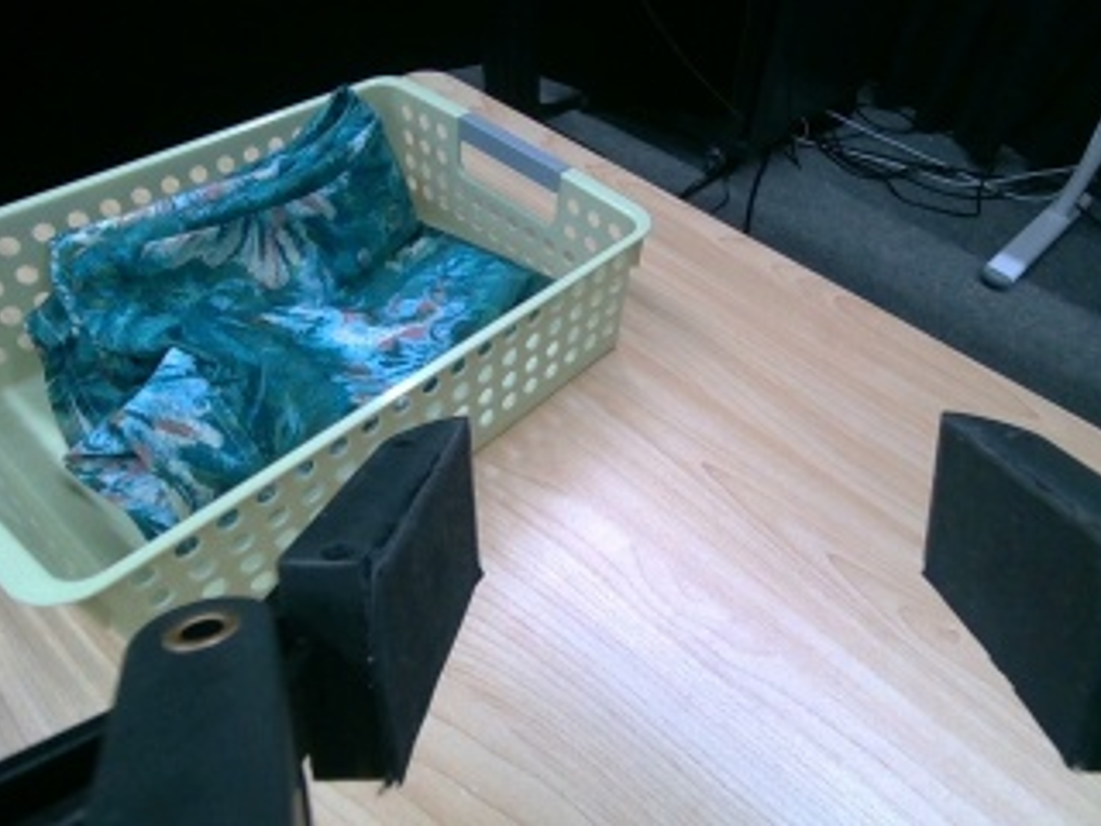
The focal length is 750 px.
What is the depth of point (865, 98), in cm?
209.7
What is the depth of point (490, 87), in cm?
159.4
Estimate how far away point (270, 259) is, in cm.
38.9
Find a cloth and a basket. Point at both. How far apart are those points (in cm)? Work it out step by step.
Cloth: pixel (249, 304), depth: about 38.5 cm
Basket: pixel (56, 542), depth: about 31.8 cm
Gap across the image: about 12.1 cm
Depth gap = 38.5 - 31.8 = 6.7 cm
Distance = sqrt(gap across the image^2 + depth gap^2) = sqrt(12.1^2 + 6.7^2) = 13.8 cm
